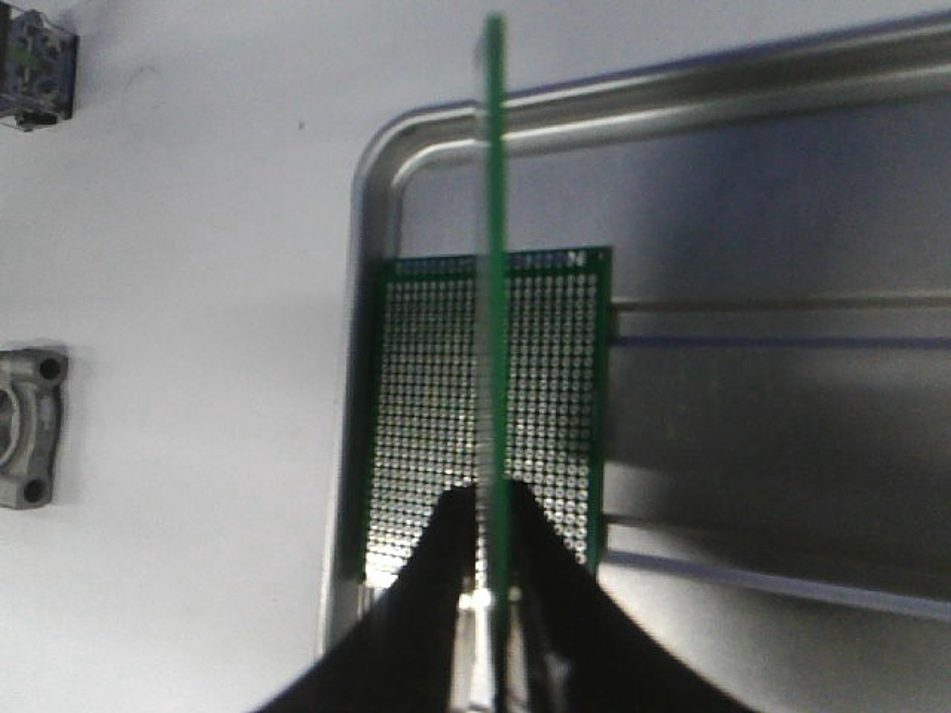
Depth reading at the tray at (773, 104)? ~13.7cm
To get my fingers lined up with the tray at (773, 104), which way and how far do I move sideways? Right: 5.4cm
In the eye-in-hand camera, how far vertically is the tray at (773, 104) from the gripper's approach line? Up: 6.4cm
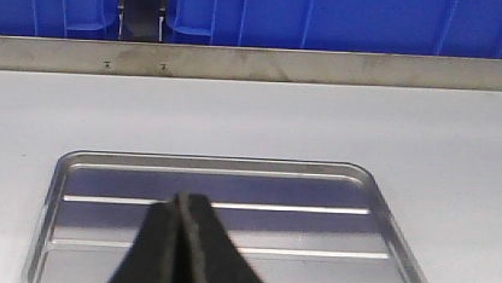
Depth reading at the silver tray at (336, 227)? ~38.6cm
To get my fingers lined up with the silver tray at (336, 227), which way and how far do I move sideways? Right: 10.6cm
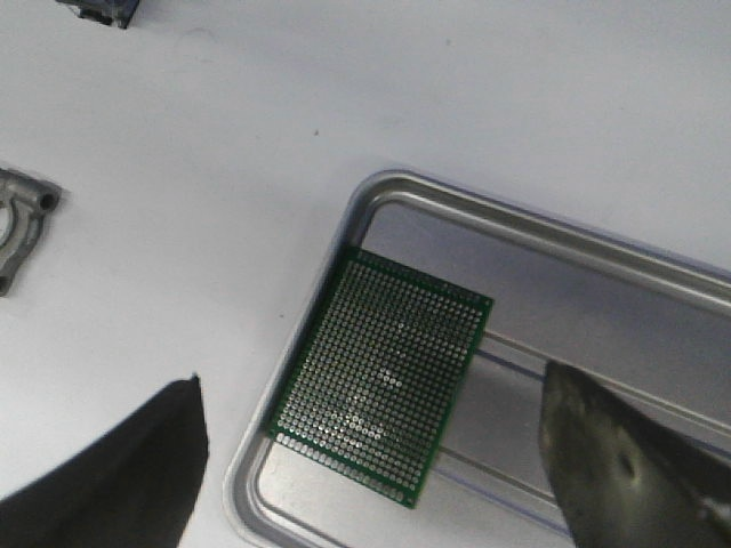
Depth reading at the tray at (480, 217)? ~20.8cm
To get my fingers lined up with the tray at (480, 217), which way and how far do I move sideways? Right: 4.2cm
